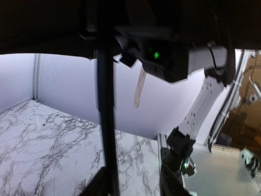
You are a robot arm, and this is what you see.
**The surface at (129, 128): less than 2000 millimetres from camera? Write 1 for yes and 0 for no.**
1

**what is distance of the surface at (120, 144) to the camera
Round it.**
20 inches

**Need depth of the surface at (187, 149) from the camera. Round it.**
15 inches

